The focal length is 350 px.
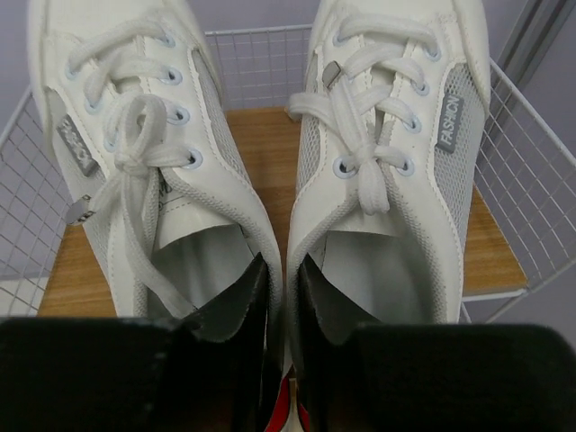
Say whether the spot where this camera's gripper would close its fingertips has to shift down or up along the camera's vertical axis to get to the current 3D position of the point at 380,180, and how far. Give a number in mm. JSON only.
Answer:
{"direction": "up", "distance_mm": 29}

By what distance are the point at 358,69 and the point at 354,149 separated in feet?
0.117

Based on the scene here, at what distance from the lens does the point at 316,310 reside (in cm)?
8.3

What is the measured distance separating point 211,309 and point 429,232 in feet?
0.256

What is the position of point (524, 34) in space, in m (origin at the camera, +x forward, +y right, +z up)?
(0.387, 0.261, 0.201)

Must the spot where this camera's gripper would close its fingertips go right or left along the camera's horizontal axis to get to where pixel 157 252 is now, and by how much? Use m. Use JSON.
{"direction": "left", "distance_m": 0.044}

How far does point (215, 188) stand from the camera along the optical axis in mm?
118

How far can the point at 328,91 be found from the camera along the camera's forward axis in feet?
0.432

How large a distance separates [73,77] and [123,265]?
7.6 centimetres

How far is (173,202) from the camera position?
0.121 metres

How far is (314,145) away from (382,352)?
104mm

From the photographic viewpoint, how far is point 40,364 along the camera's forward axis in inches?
1.23

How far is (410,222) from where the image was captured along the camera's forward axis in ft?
0.393

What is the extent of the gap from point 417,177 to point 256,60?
244mm

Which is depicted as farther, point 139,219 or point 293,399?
point 293,399

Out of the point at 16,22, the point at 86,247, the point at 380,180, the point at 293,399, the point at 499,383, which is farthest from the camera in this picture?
the point at 16,22

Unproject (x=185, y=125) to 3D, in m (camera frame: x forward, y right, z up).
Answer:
(0.125, -0.037, 0.032)

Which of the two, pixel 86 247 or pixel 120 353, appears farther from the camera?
pixel 86 247

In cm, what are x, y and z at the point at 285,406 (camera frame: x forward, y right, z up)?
(28.1, -0.3, -15.3)

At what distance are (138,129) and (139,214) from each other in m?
0.029

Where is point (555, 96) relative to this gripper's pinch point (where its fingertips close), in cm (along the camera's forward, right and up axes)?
(23.4, 29.6, 14.9)

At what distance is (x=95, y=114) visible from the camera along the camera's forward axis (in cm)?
12.7

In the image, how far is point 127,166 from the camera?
111 millimetres

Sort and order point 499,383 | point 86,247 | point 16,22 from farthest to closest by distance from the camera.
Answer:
point 16,22 > point 86,247 > point 499,383

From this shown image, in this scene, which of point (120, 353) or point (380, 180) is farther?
point (380, 180)

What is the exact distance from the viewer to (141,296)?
0.394ft

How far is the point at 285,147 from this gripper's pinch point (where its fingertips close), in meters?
0.147
